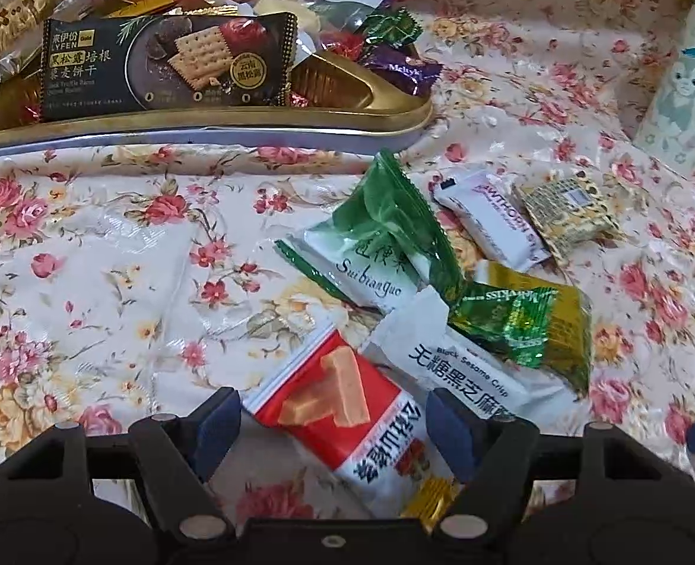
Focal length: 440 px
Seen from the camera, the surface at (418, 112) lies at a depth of 22.0 cm.
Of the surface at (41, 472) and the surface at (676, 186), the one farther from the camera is the surface at (676, 186).
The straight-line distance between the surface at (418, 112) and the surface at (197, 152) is 11.5 cm.
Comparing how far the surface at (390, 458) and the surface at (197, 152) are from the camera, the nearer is the surface at (390, 458).
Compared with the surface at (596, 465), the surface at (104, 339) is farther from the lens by 9.5 cm.
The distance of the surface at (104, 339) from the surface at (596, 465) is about 17.9 cm.
